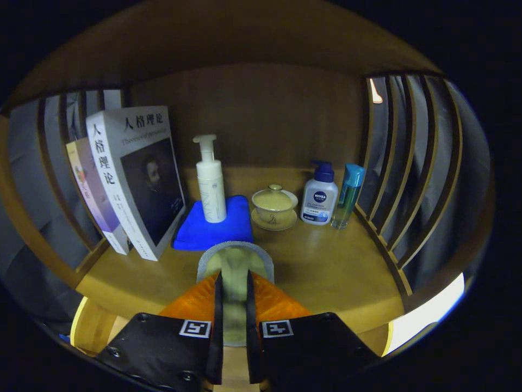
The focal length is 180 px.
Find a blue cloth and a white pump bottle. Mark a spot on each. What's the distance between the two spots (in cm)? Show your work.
Blue cloth: at (201, 234), depth: about 28.2 cm
White pump bottle: at (210, 180), depth: about 28.5 cm
Offset in the image plane: about 10.3 cm
Depth offset = 28.5 - 28.2 = 0.3 cm
Straight-line distance = sqrt(offset in the image plane^2 + depth offset^2) = sqrt(10.3^2 + 0.3^2) = 10.3 cm
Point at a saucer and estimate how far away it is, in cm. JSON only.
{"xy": [285, 219], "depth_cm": 29.4}
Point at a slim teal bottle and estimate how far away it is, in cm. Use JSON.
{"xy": [353, 177], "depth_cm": 23.9}
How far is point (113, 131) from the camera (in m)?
0.154
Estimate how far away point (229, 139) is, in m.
0.340
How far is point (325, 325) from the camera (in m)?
0.053
